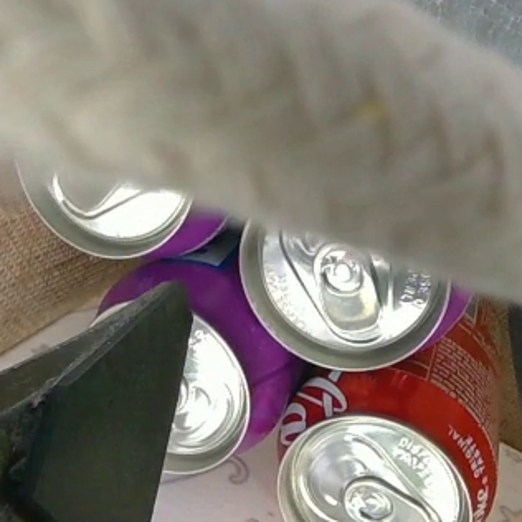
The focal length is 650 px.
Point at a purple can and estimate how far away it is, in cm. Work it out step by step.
Location: (108, 218)
Edges: (32, 205), (214, 237)
Span in the image = sqrt((214 - 32)^2 + (237 - 205)^2) = 185 px
Actual span: about 5.0 cm
Depth = focal length * actual span / span in the image = 650 * 5.0 / 185 = 17.6 cm
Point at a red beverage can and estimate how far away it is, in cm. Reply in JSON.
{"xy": [387, 450], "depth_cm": 16.8}
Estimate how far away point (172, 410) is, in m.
0.13
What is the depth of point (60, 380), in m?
0.09
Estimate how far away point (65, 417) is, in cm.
8.4
